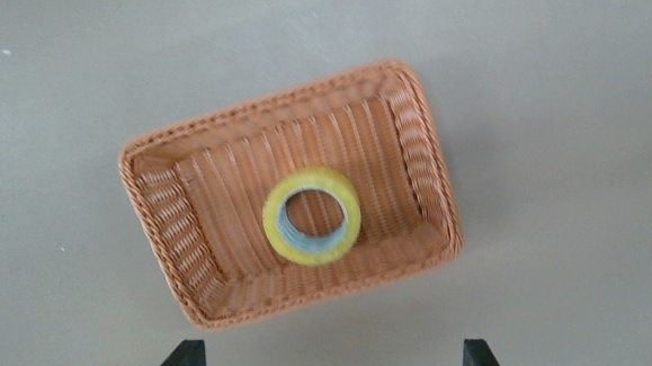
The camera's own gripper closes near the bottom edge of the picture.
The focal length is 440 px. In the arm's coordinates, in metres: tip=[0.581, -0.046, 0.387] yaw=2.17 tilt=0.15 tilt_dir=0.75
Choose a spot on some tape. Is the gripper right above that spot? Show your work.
Tape: pixel (298, 247)
Where the gripper would land: (348, 162)
Error right in the picture ≈ -0.060 m
Error up in the picture ≈ -0.093 m
Picture right, in the arm's axes = (cos(yaw), sin(yaw)) = (cos(2.17), sin(2.17)) = (-0.564, 0.826)
Picture up, in the arm's axes = (-sin(yaw), cos(yaw)) = (-0.826, -0.564)
Move = error right × picture right + error up × picture up = -0.060 × (-0.564, 0.826) + (-0.093) × (-0.826, -0.564) = (0.111, 0.003) m
Goal = tip + move = (0.581, -0.046) + (0.111, 0.003) = (0.692, -0.043) m
Distance to move = √(0.111² + 0.003²) = 0.111 m
Lined up (within 0.02 m)? 0.111 ≥ 0.02, so no
